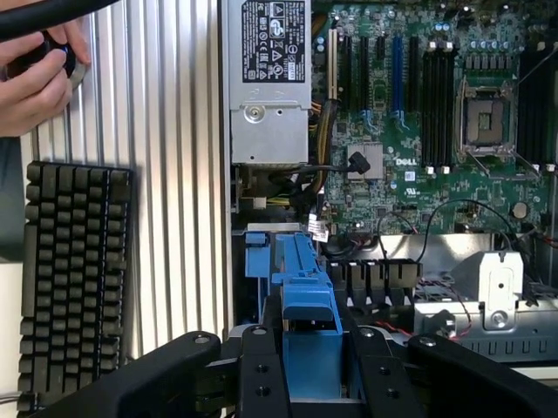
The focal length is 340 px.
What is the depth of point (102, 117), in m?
0.440
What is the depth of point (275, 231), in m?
0.301
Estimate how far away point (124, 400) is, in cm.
7.7
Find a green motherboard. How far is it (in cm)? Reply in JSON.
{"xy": [386, 41], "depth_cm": 42.3}
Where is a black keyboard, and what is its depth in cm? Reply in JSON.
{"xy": [78, 208], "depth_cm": 41.4}
